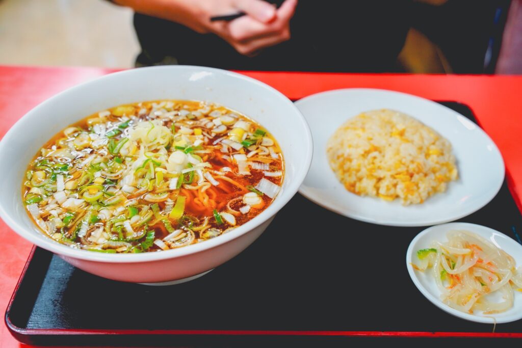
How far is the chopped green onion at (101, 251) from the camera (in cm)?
41.8
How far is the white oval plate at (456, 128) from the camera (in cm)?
60.0
